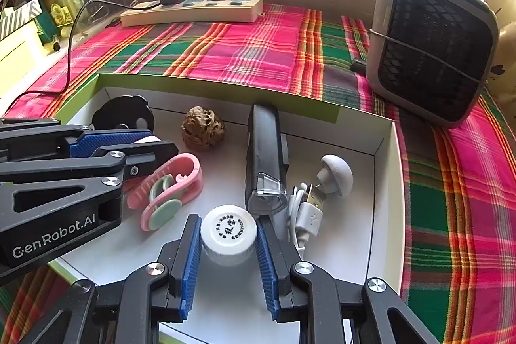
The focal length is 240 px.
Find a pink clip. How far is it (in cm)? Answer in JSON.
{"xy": [168, 187], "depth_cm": 13.7}
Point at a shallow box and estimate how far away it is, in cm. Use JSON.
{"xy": [212, 86], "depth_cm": 16.4}
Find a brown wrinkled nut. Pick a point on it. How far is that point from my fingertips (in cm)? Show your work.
Where the fingertips would meet: pixel (227, 228), depth: about 12.9 cm
Brown wrinkled nut: pixel (204, 131), depth: about 14.9 cm
Ahead = object depth - fingertip depth = 14.9 - 12.9 = 2.0 cm
Right of the fingertips: about -1.4 cm
Down from the fingertips: about -5.5 cm
Total distance = sqrt(ahead^2 + right^2 + down^2) = sqrt(2.0^2 + (-1.4)^2 + (-5.5)^2) = 6.0 cm
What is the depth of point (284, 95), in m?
0.148
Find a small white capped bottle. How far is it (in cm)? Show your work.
Position in the image: (228, 236)
Opposite edges: (222, 265), (234, 205)
Size in the image = sqrt((234 - 222)^2 + (265 - 205)^2) = 61 px
True size: about 3.0 cm
Depth = focal length * true size / size in the image = 240 * 3.0 / 61 = 11.8 cm
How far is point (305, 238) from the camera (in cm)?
11.1
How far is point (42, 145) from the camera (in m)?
0.108
